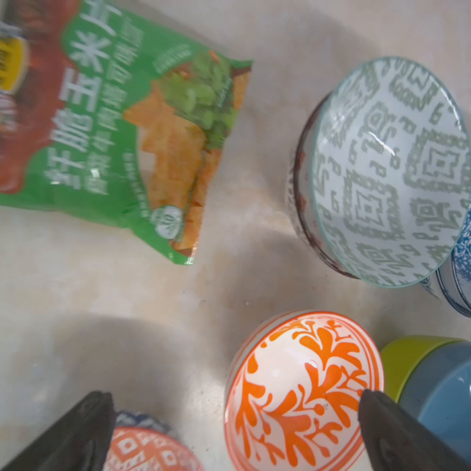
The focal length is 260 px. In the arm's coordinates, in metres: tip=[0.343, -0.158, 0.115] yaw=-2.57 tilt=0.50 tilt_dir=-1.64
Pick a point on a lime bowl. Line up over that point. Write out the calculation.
Lime bowl: pixel (408, 358)
Where the gripper would land: (181, 309)
Gap right in the picture ≈ 0.170 m
Gap up in the picture ≈ -0.040 m
Picture right, in the arm's axes = (cos(yaw), sin(yaw)) = (cos(-2.57), sin(-2.57)) = (-0.841, -0.541)
Picture up, in the arm's axes = (-sin(yaw), cos(yaw)) = (0.541, -0.841)
Move = gap right × picture right + gap up × picture up = 0.170 × (-0.841, -0.541) + (-0.040) × (0.541, -0.841) = (-0.165, -0.058) m
Target = tip + move = (0.343, -0.158) + (-0.165, -0.058) = (0.178, -0.216) m
Distance to move = √((-0.165)² + (-0.058)²) = 0.175 m
Lined up before the move (within 0.02 m)? 0.175 ≥ 0.02, so no
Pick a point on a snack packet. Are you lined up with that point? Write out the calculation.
Snack packet: pixel (86, 135)
Where the gripper would land: (181, 309)
Gap right in the picture ≈ -0.052 m
Gap up in the picture ≈ 0.100 m
Picture right, in the arm's axes = (cos(yaw), sin(yaw)) = (cos(-2.57), sin(-2.57)) = (-0.841, -0.541)
Picture up, in the arm's axes = (-sin(yaw), cos(yaw)) = (0.541, -0.841)
Move = gap right × picture right + gap up × picture up = -0.052 × (-0.841, -0.541) + 0.100 × (0.541, -0.841) = (0.098, -0.056) m
Target = tip + move = (0.343, -0.158) + (0.098, -0.056) = (0.441, -0.214) m
Distance to move = √(0.098² + (-0.056)²) = 0.113 m
Lined up (within 0.02 m)? 0.113 ≥ 0.02, so no
